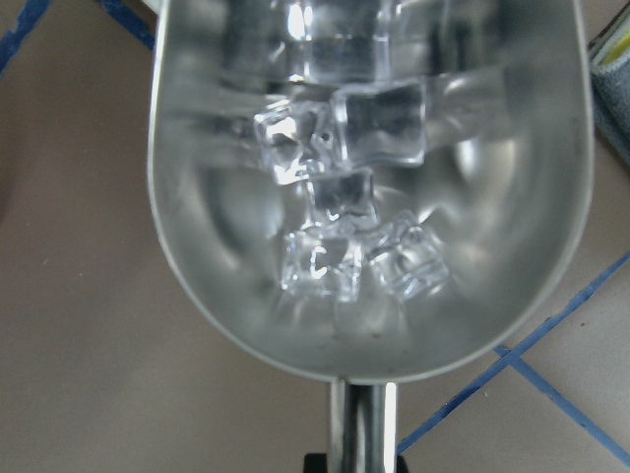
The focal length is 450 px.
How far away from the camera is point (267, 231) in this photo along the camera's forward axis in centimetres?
12.2

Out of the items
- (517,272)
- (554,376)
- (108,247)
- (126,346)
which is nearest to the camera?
(517,272)

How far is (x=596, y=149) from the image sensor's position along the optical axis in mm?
305

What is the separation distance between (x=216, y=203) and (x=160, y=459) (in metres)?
0.33

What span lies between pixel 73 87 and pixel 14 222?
0.10 meters

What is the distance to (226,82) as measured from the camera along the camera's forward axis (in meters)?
0.12

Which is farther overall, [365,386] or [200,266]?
[200,266]

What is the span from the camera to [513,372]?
36.9cm

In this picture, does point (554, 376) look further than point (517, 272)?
Yes

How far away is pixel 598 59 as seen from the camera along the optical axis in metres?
0.27

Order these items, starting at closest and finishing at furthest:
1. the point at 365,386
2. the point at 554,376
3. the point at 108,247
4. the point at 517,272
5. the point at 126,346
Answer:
the point at 365,386 < the point at 517,272 < the point at 108,247 < the point at 126,346 < the point at 554,376

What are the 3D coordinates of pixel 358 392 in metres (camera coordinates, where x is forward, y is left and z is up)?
(0.085, -0.008, -0.029)

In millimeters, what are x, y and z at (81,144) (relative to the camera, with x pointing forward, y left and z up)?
(275, 142, 55)

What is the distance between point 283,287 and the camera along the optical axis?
11.4 cm

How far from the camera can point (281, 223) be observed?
12.4 centimetres

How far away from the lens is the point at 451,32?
0.413ft

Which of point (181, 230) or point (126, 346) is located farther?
point (126, 346)

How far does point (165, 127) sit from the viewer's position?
0.11 meters

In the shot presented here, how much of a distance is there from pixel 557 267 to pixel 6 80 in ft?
0.97

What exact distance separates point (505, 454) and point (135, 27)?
437 millimetres

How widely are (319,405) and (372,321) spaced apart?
286 millimetres

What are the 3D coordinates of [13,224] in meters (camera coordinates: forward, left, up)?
(0.290, 0.193, 0.007)
